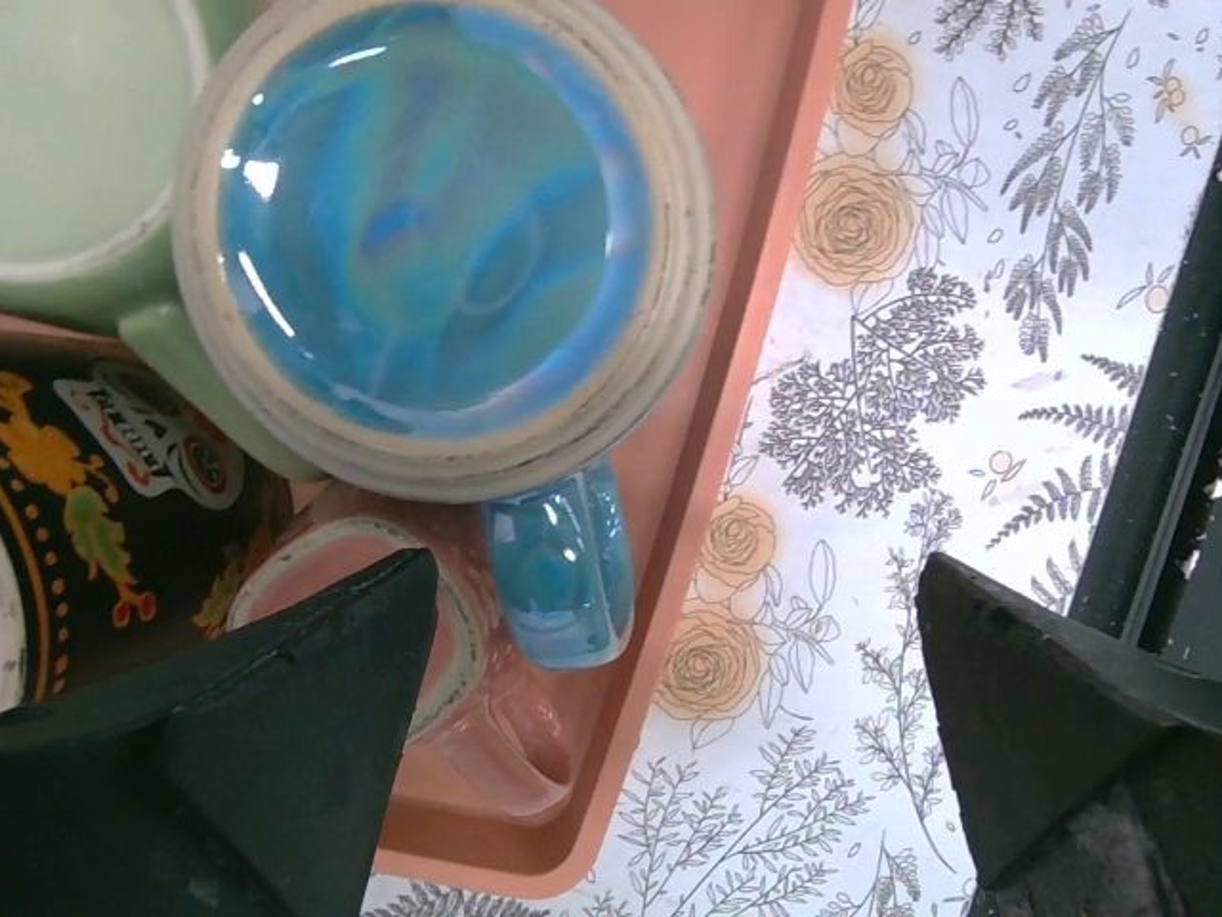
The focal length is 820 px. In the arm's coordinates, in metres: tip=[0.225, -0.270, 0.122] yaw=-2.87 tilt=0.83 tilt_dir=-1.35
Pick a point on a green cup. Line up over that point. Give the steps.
Green cup: pixel (29, 90)
Going straight down, the gripper lands at: (657, 516)
Offset right in the picture: about -0.113 m
Offset up in the picture: about 0.084 m
Picture right, in the arm's axes = (cos(yaw), sin(yaw)) = (cos(-2.87), sin(-2.87)) = (-0.963, -0.268)
Picture up, in the arm's axes = (-sin(yaw), cos(yaw)) = (0.268, -0.963)
Move = offset right * picture right + offset up * picture up = -0.113 * (-0.963, -0.268) + 0.084 * (0.268, -0.963) = (0.131, -0.051) m
Target = tip + move = (0.225, -0.270) + (0.131, -0.051) = (0.356, -0.321) m
Distance to move = sqrt(0.131^2 + (-0.051)^2) = 0.141 m
Lined up before moving (within 0.02 m)? 0.141 >= 0.02, so no
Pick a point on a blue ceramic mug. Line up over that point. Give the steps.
Blue ceramic mug: pixel (445, 195)
Going straight down, the gripper lands at: (657, 516)
Offset right in the picture: about -0.035 m
Offset up in the picture: about 0.061 m
Picture right, in the arm's axes = (cos(yaw), sin(yaw)) = (cos(-2.87), sin(-2.87)) = (-0.963, -0.268)
Picture up, in the arm's axes = (-sin(yaw), cos(yaw)) = (0.268, -0.963)
Move = offset right * picture right + offset up * picture up = -0.035 * (-0.963, -0.268) + 0.061 * (0.268, -0.963) = (0.050, -0.049) m
Target = tip + move = (0.225, -0.270) + (0.050, -0.049) = (0.275, -0.319) m
Distance to move = sqrt(0.050^2 + (-0.049)^2) = 0.070 m
Lined up before moving (within 0.02 m)? 0.070 >= 0.02, so no
